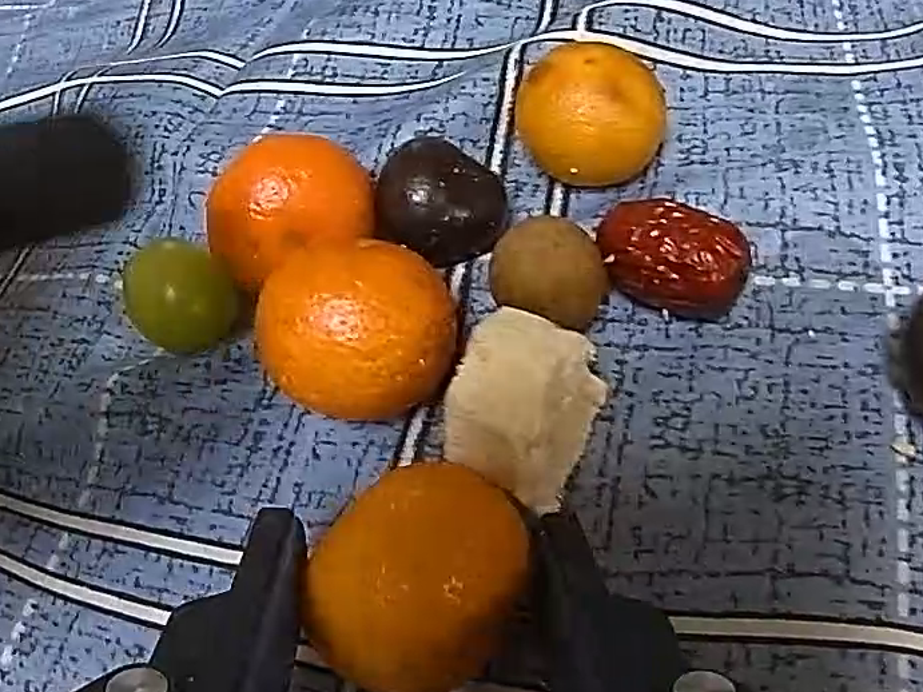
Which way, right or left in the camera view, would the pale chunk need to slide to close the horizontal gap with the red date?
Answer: right
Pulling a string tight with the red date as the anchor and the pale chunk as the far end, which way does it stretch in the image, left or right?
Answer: left
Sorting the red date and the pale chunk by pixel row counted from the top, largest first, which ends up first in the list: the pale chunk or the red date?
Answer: the pale chunk
